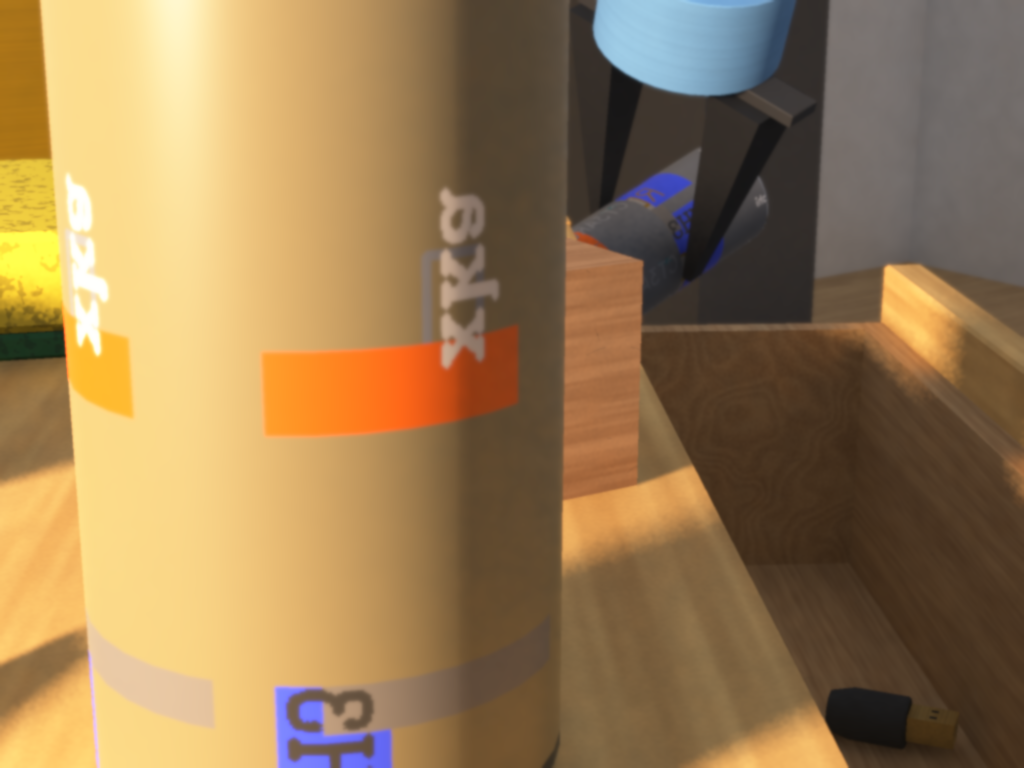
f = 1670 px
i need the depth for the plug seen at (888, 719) Close to 42.2 cm.
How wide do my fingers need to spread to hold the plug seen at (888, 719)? Probably around 1.3 cm.
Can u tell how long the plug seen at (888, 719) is It comes to about 3.2 cm.
